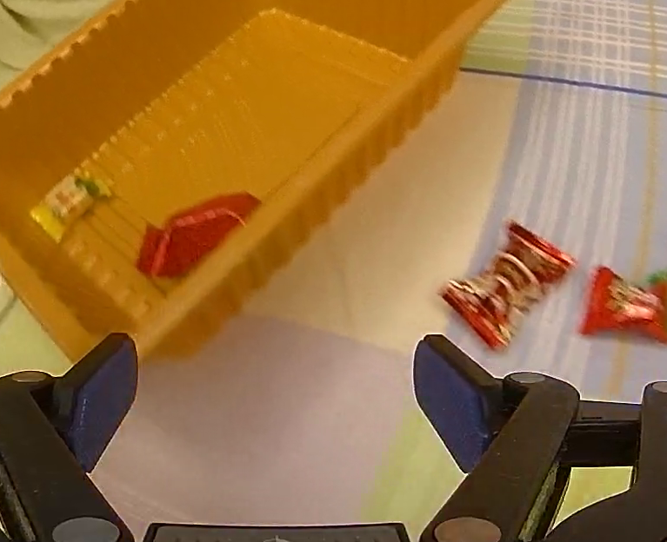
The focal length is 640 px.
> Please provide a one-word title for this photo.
Sweets
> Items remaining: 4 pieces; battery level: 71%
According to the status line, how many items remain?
4 pieces
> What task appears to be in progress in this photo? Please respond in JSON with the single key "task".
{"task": "sorting wrapped candies into a container"}
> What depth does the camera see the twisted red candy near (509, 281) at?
Looks like 266 mm.
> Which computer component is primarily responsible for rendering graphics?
The graphics processing unit (GPU)
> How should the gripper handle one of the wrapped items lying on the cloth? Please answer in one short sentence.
Close the jaws gently around the middle of the wrapper so that the contents are not crushed.
